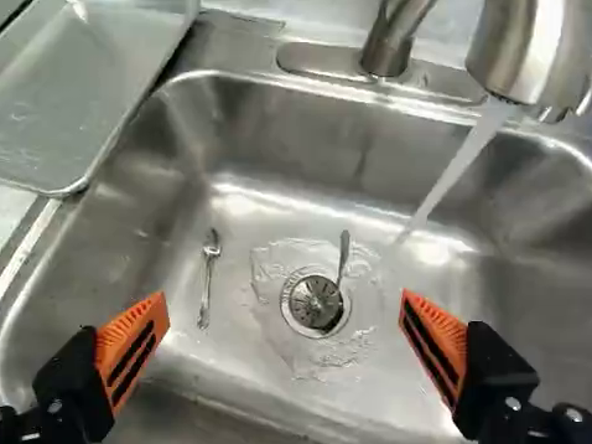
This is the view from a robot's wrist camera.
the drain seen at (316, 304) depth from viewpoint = 47.7 centimetres
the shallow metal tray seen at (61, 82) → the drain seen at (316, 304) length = 47.2 centimetres
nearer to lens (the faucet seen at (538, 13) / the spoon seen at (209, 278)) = the faucet
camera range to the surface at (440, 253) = 49.8 centimetres
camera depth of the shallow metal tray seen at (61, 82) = 36.4 centimetres
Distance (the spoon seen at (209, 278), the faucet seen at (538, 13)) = 46.6 centimetres
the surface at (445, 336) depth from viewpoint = 13.5 centimetres
